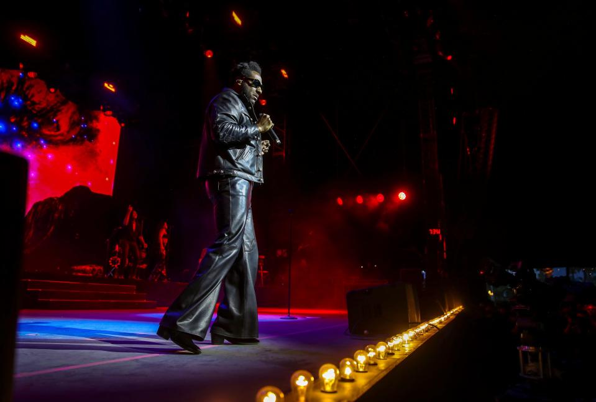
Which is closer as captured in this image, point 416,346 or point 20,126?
point 416,346

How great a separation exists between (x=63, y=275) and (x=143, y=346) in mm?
6400

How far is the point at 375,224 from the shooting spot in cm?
1161

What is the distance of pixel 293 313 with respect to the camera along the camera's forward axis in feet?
20.6

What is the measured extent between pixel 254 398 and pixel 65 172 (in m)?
11.7

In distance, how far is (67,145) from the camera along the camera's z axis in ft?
35.2

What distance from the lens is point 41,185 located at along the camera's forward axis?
399 inches

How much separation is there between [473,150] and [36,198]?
11.9 m

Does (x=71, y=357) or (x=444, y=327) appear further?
(x=444, y=327)

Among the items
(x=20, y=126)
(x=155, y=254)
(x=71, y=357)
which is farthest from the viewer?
(x=155, y=254)

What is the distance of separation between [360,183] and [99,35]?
7615 mm

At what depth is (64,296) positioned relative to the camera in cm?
669

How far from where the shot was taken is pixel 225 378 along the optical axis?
1266 mm

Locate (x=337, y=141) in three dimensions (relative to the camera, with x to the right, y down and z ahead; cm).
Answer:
(121, -181, 1165)

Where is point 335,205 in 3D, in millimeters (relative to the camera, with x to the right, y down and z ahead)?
(1150, 125, 11797)

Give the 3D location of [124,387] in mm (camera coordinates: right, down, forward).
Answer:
(-505, 542, 1113)

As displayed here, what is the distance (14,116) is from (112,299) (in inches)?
229

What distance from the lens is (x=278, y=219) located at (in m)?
11.7

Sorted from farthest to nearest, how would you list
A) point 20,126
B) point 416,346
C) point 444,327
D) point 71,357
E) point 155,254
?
point 155,254, point 20,126, point 444,327, point 416,346, point 71,357

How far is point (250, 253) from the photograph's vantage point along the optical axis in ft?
7.45

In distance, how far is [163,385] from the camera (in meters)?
1.15

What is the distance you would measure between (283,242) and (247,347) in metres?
9.61

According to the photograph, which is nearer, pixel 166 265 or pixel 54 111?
pixel 54 111
